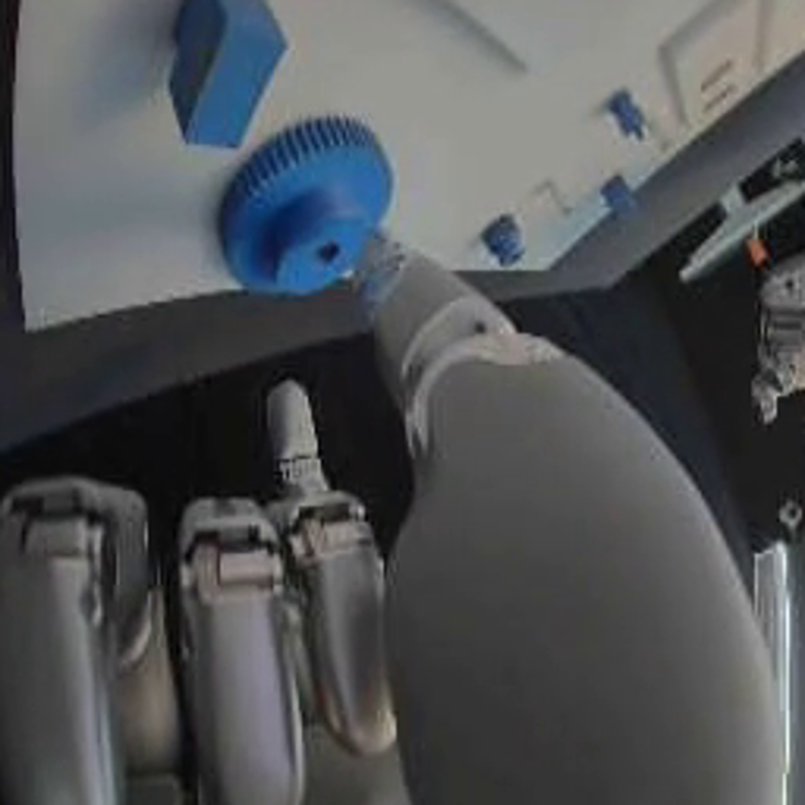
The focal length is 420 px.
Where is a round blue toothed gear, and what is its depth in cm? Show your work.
Pixel: (306, 205)
Endpoints: (236, 277), (376, 137)
Apparent span = sqrt((376 - 236)^2 + (277 - 137)^2) = 198 px
Physical span ≈ 5.6 cm
Depth = focal length * physical span / apparent span = 420 * 5.6 / 198 = 11.9 cm
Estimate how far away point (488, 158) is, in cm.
16.6
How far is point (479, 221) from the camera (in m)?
0.216
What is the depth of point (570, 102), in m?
0.153
